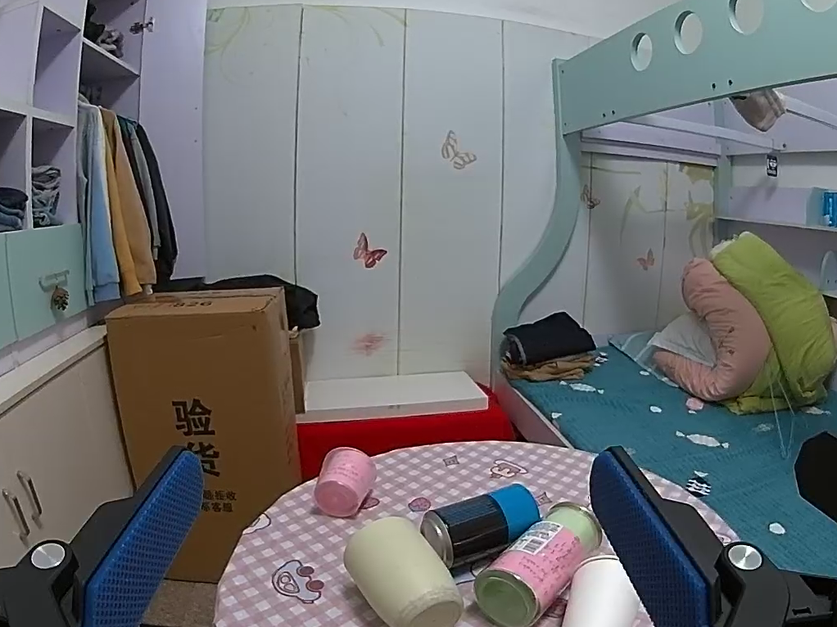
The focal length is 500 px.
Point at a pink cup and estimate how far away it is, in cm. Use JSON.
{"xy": [345, 480], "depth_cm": 55.6}
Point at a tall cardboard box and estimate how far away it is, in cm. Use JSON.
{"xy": [208, 406], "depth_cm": 116.8}
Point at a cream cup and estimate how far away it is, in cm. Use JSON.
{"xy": [402, 578], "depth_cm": 36.7}
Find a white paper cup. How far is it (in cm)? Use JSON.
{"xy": [597, 615], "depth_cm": 31.6}
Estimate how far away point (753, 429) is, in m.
1.222
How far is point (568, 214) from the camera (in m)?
1.922
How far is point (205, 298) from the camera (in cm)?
127.8
